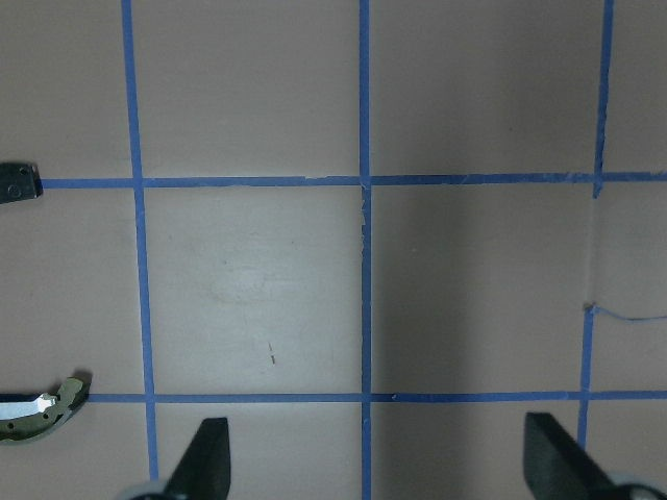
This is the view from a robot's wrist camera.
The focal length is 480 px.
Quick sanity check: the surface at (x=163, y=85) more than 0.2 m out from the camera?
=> Yep
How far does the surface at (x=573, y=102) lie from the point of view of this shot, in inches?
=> 19.5 in
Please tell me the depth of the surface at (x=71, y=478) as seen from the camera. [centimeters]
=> 55.4 cm
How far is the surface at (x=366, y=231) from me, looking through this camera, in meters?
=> 0.514 m
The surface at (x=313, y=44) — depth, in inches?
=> 19.3 in
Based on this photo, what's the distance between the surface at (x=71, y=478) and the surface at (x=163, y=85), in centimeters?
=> 45.4 cm
